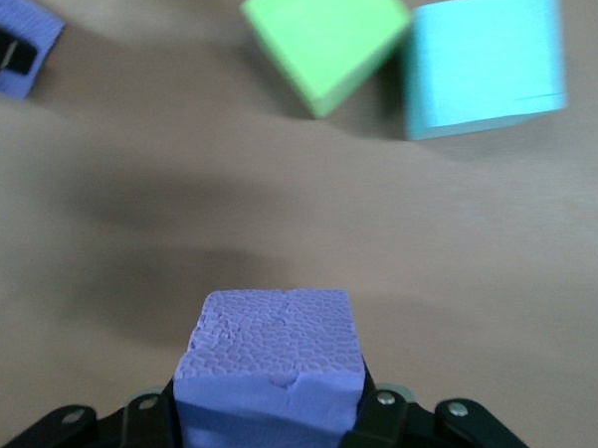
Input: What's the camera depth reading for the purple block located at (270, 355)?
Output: 11.5 cm
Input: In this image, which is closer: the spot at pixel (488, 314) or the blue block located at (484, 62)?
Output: The blue block located at (484, 62)
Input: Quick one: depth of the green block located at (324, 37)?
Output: 17.8 cm
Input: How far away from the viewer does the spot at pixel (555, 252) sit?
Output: 23.9 cm
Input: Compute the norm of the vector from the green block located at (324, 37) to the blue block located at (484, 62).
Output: 7.4 cm
